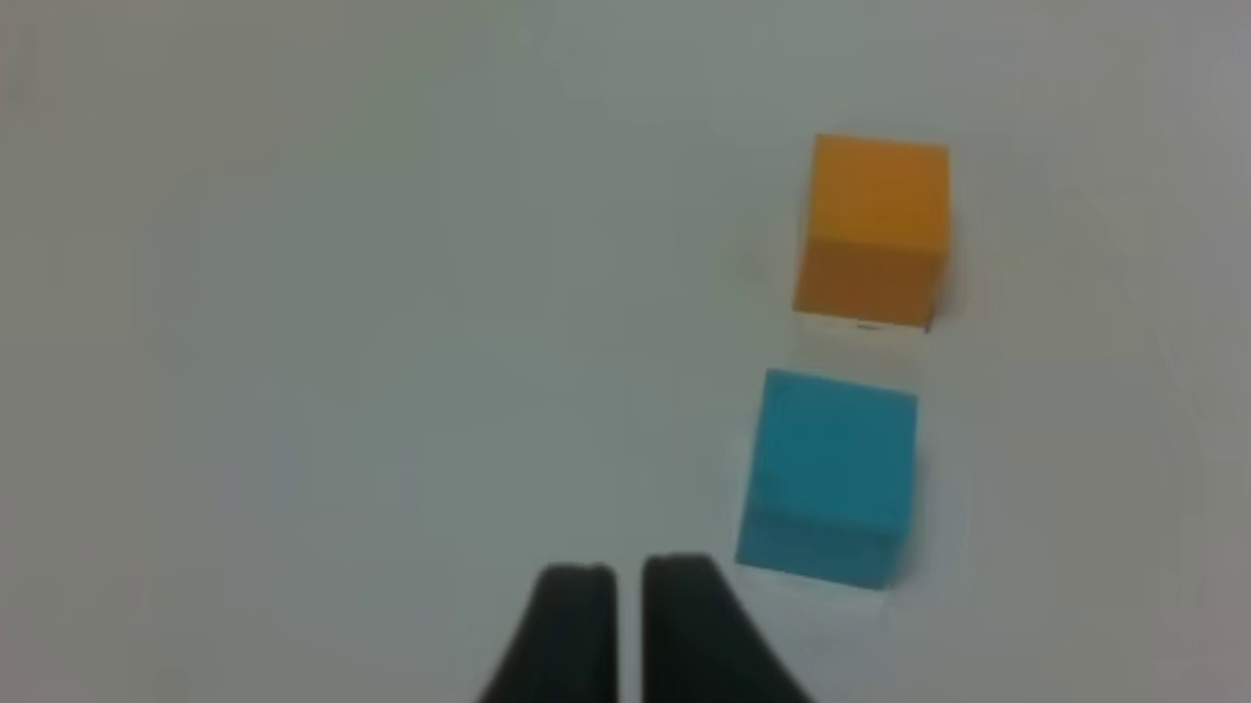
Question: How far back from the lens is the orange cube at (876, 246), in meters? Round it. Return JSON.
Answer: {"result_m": 0.39}

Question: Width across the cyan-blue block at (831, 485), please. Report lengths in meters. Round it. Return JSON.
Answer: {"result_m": 0.04}

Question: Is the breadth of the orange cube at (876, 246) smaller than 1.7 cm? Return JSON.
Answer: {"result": false}

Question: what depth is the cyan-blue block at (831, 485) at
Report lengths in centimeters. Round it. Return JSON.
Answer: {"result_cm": 35}

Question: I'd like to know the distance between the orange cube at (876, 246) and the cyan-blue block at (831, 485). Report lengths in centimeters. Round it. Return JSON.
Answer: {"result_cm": 8}

